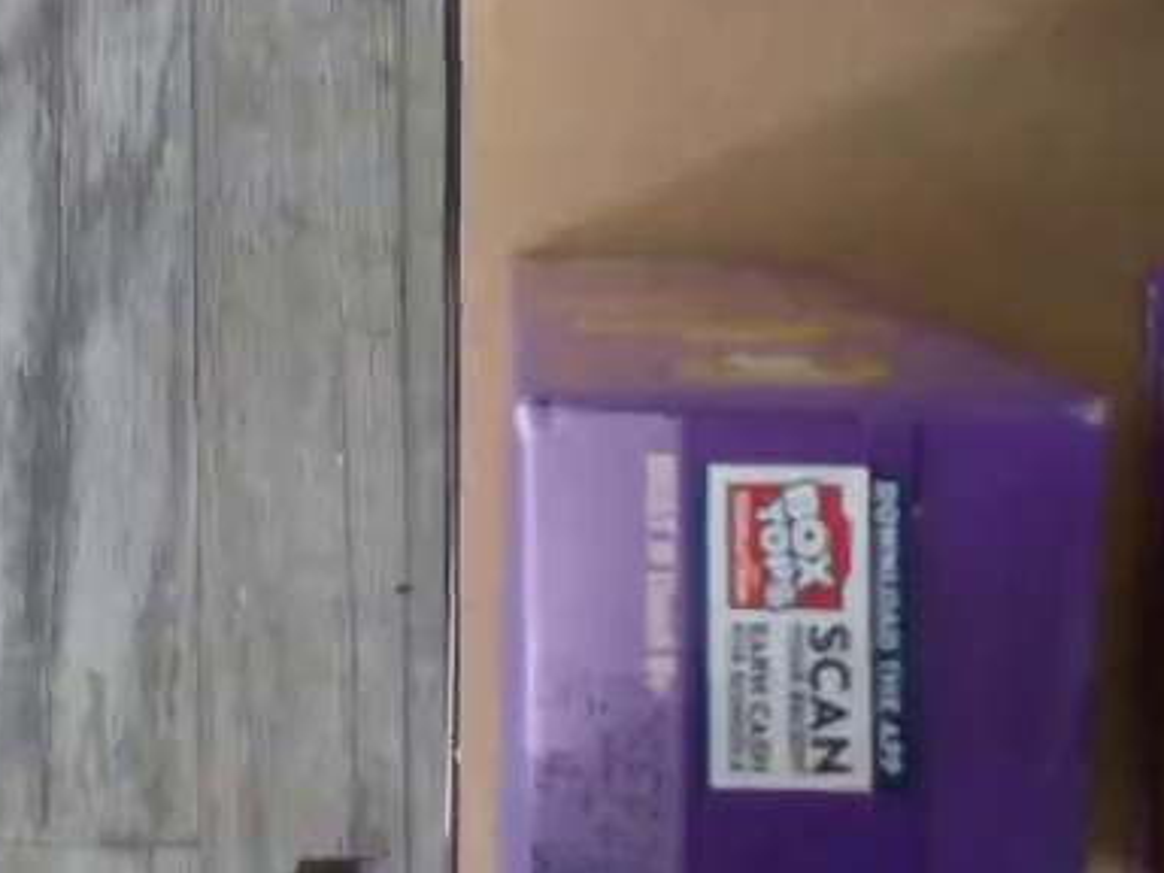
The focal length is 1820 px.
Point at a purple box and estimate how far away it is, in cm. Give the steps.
Pixel: (807, 550)
Endpoints: (515, 570), (1097, 586)
Apparent size = sqrt((1097 - 515)**2 + (586 - 570)**2) = 582 px
Physical size ~ 4.5 cm
Depth = focal length * physical size / apparent size = 1820 * 4.5 / 582 = 14.1 cm
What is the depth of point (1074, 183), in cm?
33.8
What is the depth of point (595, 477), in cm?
14.1
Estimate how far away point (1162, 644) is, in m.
0.319
